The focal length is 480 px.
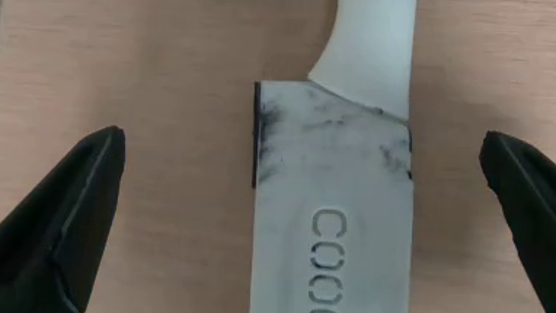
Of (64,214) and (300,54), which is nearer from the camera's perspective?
(64,214)

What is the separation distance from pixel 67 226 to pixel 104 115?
0.264 feet

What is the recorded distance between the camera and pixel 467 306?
0.153 m

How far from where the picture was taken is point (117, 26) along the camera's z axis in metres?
0.169

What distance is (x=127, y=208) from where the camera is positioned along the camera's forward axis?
16.0 cm

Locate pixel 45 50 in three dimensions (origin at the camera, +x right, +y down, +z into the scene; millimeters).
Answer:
(-83, -38, 168)

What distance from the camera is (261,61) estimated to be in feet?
0.544

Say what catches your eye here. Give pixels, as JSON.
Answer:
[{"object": "blade", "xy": [334, 256]}]

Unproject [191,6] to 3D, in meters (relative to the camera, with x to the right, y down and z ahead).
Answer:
(-0.031, -0.053, 0.169)

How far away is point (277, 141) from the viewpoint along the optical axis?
13.7 cm

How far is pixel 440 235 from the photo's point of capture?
0.511 feet

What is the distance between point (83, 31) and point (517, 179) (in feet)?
0.480

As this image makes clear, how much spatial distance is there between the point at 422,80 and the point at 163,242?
0.336 ft

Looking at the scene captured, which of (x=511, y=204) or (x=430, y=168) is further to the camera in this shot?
(x=430, y=168)

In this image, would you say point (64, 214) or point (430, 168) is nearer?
point (64, 214)

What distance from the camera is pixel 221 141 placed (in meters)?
0.162

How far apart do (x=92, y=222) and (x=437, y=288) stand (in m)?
0.108

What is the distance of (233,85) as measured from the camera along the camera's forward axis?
0.541ft
